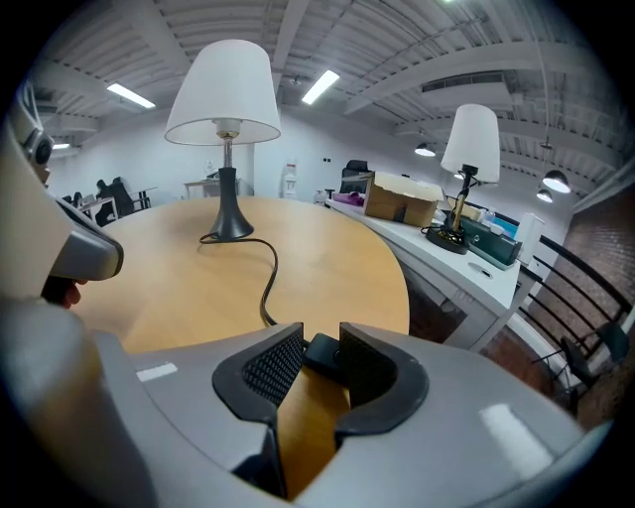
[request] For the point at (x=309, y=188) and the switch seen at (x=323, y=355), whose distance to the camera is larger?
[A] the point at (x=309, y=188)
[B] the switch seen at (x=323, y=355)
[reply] A
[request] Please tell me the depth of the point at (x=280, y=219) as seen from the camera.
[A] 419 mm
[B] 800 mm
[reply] A
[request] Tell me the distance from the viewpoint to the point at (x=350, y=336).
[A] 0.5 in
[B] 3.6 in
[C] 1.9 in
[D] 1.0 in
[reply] B
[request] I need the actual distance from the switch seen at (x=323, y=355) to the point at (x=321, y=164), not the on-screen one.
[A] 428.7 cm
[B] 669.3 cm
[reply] A
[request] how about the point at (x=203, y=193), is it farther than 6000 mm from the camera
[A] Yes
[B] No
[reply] B
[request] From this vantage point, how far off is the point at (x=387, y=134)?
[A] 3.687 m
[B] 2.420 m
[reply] A
